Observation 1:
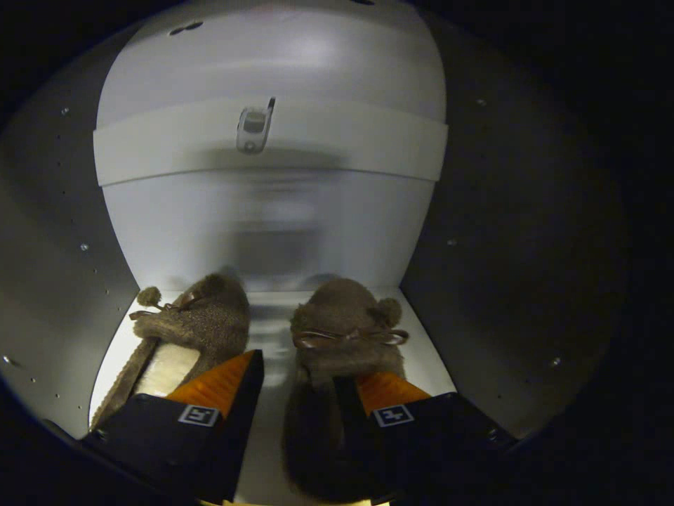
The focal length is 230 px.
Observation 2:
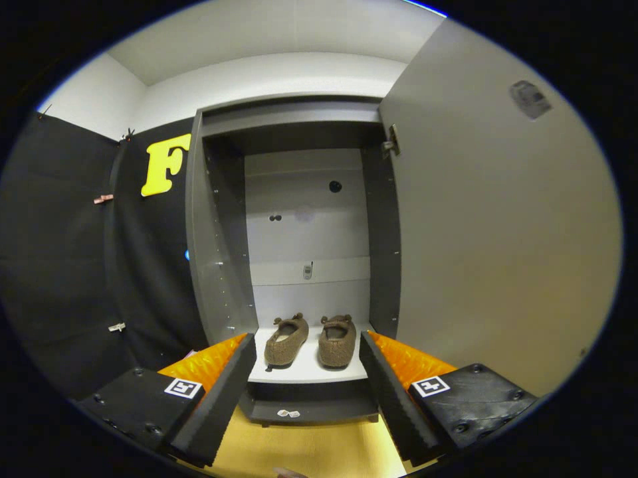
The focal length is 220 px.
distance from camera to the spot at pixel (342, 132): 43 cm
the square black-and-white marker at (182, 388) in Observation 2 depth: 6 cm
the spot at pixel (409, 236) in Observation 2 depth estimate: 34 cm
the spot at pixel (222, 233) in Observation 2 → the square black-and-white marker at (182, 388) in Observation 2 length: 38 cm
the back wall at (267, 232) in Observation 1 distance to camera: 19 cm
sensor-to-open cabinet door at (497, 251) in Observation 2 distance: 15 cm
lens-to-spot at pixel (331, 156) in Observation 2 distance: 58 cm
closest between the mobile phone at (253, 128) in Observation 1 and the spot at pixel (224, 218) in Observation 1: The mobile phone at (253, 128) in Observation 1
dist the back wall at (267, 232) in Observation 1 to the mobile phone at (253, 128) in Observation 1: 10 cm
